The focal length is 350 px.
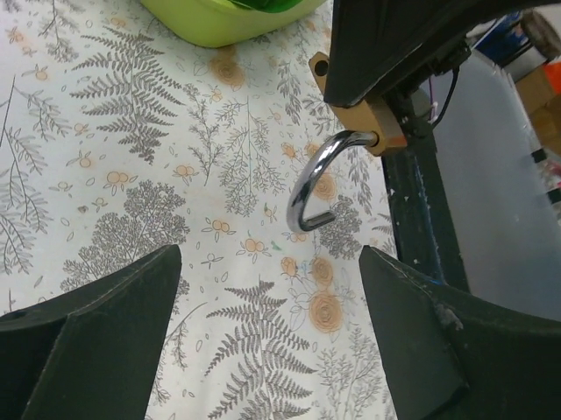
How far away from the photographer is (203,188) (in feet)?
1.058

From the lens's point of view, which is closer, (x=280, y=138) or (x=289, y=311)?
(x=289, y=311)

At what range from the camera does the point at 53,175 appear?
26.1 cm

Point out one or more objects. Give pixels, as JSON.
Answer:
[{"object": "shackle", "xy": [311, 188]}]

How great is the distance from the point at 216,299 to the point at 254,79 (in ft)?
0.892

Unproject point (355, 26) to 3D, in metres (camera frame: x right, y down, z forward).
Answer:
(0.039, -0.089, 0.163)

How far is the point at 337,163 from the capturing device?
16.98 inches

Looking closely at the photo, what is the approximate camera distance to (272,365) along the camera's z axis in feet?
0.941

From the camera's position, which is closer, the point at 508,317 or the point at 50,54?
the point at 508,317

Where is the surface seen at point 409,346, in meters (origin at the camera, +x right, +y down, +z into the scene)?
(0.039, 0.038, 0.097)

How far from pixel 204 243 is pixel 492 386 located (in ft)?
0.849

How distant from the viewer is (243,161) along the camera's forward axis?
0.358m

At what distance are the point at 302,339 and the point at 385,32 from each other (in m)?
0.252

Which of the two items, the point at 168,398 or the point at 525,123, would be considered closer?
the point at 168,398

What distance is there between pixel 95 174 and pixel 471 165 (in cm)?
60.7

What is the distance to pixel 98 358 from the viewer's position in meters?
0.081

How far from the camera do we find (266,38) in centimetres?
46.5

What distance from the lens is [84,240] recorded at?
0.835 ft
